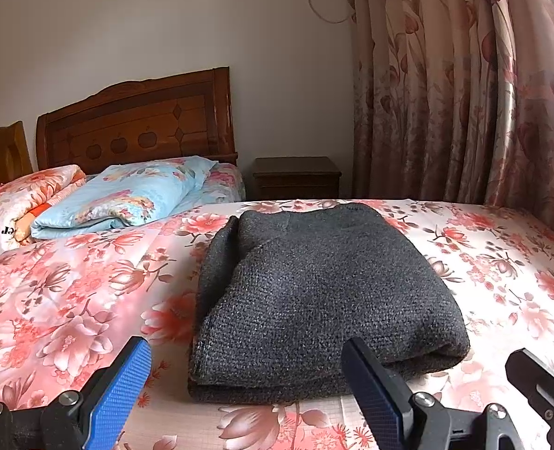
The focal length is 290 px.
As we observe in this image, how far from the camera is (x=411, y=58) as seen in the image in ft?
2.795

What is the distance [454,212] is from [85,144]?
2.038m

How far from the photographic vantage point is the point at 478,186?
1.935 feet

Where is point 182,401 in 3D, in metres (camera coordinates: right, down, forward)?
(-0.067, 0.128, 0.172)

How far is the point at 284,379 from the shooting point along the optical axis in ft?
0.468

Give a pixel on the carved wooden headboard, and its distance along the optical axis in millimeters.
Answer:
[140, 121], 1574 millimeters

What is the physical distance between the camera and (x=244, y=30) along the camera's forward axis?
1470 millimetres

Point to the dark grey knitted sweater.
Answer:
(326, 298)

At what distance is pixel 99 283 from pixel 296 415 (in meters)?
0.272

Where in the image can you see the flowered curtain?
(461,75)

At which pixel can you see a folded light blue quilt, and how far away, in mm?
(121, 201), 791 mm

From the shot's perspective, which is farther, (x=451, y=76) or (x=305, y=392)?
(x=451, y=76)

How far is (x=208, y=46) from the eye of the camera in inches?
59.08

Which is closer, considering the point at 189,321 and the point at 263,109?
the point at 189,321

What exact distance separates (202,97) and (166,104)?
0.230 meters

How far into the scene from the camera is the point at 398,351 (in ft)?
0.482

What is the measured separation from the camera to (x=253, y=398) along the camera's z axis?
0.551ft

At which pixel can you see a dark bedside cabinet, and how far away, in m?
(296, 177), 1.529 m

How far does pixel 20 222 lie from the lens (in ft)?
2.492

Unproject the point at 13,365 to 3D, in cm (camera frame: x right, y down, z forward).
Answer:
(-26.9, 13.7, 17.2)

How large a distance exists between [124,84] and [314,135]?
1271mm

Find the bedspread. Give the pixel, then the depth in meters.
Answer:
[56, 308], 0.256 meters

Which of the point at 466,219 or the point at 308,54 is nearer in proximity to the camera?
the point at 466,219
